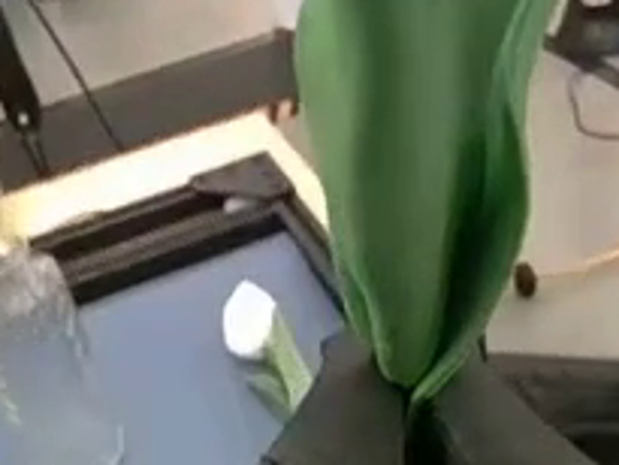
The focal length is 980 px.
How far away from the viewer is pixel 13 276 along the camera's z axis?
0.45 m

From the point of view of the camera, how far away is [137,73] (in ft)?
9.75

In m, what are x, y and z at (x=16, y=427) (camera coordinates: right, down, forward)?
(-0.145, 0.097, 0.485)

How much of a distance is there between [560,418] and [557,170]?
1491 mm

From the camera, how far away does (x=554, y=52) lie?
106.76 inches

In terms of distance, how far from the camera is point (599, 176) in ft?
7.19

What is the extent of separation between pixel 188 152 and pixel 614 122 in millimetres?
1821

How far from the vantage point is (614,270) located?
6.289 ft

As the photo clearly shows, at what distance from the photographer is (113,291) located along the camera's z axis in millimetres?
640

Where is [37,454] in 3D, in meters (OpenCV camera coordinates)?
(-0.137, 0.112, 0.493)

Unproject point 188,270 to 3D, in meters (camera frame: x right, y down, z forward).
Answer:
(-0.079, 0.025, 0.644)

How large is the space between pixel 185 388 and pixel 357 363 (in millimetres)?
470

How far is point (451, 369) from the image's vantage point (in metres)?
0.09

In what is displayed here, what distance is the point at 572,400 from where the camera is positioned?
839 millimetres

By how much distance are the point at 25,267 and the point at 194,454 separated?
0.14 m

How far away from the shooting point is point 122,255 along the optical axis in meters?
0.66
